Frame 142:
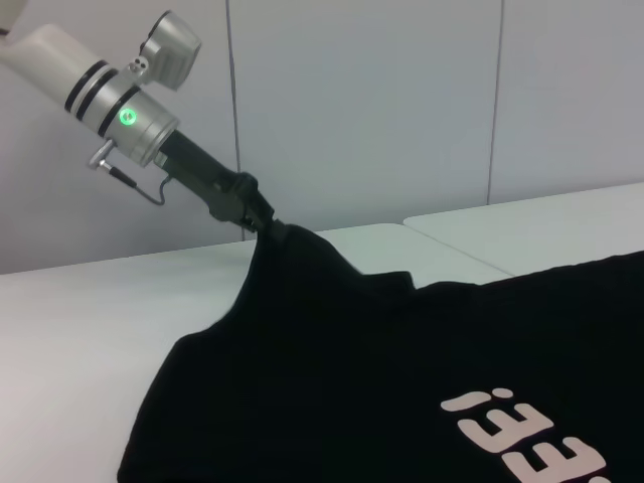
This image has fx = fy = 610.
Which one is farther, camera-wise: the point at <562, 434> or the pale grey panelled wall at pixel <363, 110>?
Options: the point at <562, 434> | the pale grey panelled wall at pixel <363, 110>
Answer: the pale grey panelled wall at pixel <363, 110>
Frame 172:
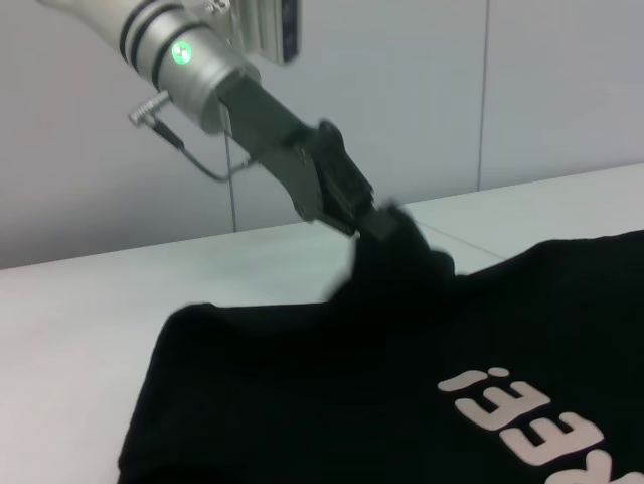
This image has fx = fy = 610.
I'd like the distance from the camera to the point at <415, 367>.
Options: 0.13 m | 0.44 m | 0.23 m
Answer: 0.44 m
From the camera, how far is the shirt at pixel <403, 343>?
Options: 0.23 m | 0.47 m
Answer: 0.47 m
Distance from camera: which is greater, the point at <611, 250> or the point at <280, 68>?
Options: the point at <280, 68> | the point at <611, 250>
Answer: the point at <280, 68>
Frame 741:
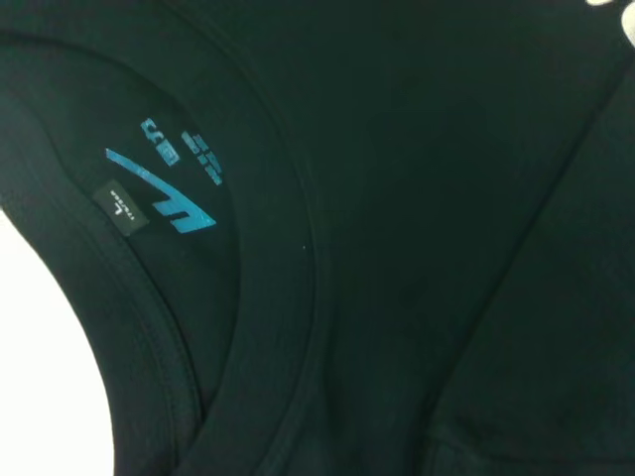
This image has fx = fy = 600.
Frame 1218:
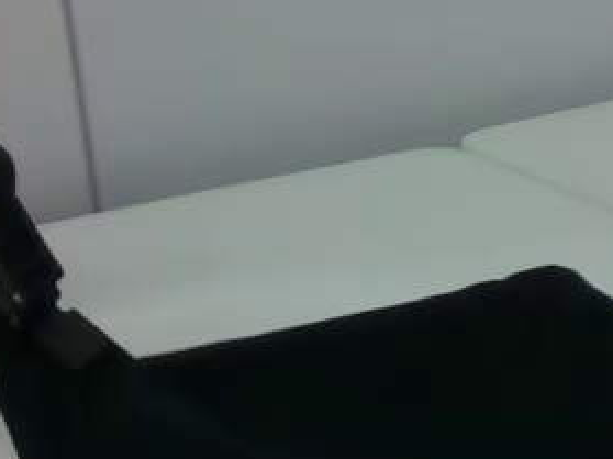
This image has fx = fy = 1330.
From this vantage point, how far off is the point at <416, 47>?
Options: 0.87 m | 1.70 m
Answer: 0.87 m
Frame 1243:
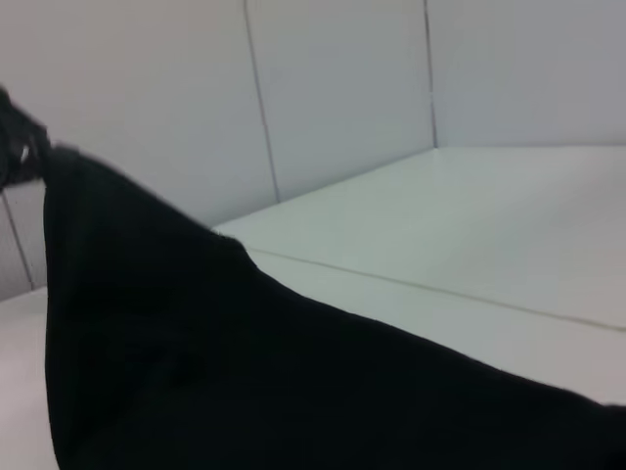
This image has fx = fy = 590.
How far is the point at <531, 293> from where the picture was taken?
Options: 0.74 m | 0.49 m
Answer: 0.49 m
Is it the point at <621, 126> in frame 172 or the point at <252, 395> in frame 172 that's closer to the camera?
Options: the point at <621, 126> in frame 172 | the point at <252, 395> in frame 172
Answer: the point at <252, 395> in frame 172
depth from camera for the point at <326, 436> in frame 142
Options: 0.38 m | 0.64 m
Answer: 0.38 m
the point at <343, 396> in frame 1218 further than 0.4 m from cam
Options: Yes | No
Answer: Yes
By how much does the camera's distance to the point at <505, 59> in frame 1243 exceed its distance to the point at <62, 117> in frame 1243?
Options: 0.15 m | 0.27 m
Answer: 0.27 m
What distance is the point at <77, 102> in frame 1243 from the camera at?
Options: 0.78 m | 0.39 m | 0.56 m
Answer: 0.78 m
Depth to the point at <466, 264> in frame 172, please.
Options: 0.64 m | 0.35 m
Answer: 0.64 m
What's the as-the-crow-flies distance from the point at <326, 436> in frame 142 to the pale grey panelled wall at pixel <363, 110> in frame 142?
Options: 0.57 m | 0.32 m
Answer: 0.57 m
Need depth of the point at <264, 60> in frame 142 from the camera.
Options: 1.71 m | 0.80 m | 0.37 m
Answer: 0.80 m
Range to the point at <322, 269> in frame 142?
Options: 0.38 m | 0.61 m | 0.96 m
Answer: 0.61 m
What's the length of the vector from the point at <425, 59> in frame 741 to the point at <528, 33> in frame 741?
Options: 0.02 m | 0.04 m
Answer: 0.04 m
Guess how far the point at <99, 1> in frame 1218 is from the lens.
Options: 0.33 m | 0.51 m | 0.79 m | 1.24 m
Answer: 0.79 m
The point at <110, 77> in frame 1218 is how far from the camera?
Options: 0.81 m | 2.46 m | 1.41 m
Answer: 0.81 m
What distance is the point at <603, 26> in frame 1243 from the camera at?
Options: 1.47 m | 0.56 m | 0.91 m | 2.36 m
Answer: 0.91 m
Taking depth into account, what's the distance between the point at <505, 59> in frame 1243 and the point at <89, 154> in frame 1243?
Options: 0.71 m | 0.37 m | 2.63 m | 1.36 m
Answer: 0.71 m
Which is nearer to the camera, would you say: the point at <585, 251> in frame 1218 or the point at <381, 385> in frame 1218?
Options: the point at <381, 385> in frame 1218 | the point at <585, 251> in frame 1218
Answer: the point at <381, 385> in frame 1218
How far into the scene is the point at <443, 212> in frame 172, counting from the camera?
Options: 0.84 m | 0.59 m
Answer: 0.84 m
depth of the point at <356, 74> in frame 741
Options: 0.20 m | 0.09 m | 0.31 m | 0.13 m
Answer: 0.20 m
